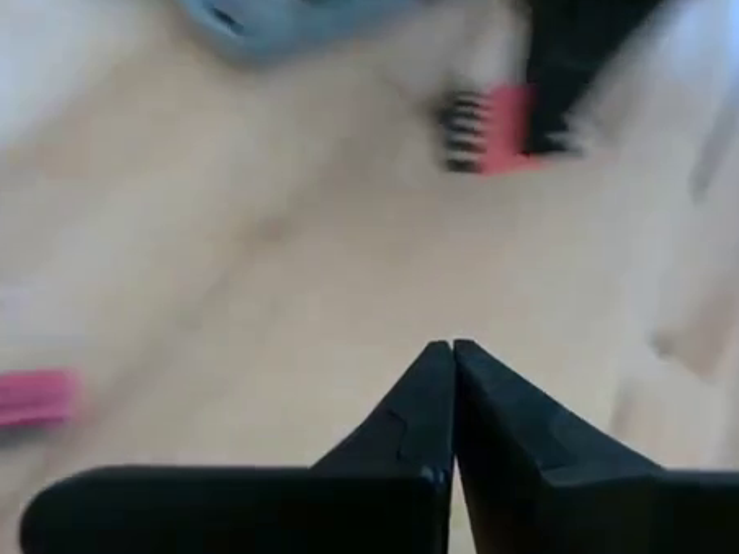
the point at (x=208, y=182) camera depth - 23.8 cm
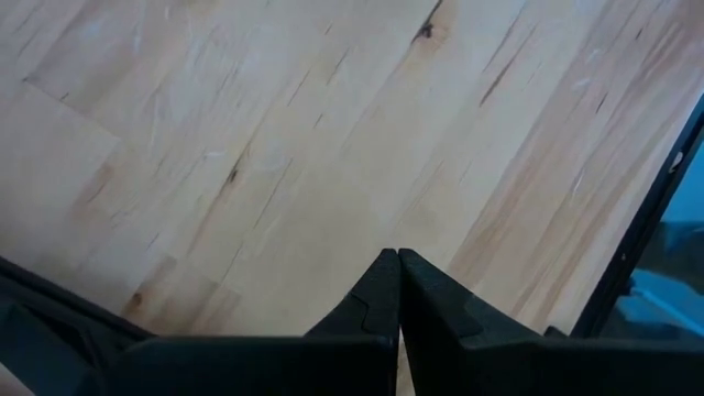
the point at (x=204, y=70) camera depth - 16.7 cm
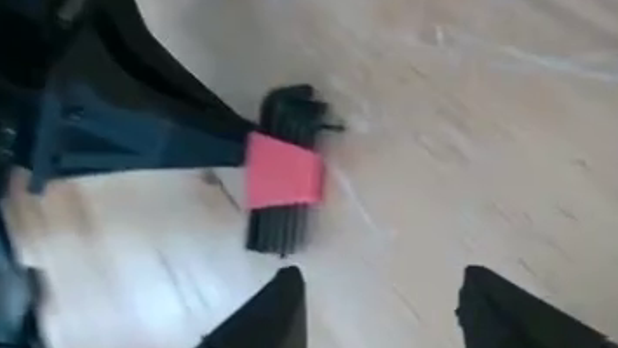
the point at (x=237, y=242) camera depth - 22.4 cm
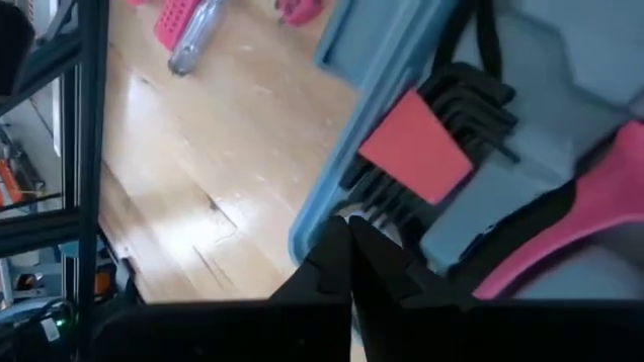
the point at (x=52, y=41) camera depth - 28.8 cm
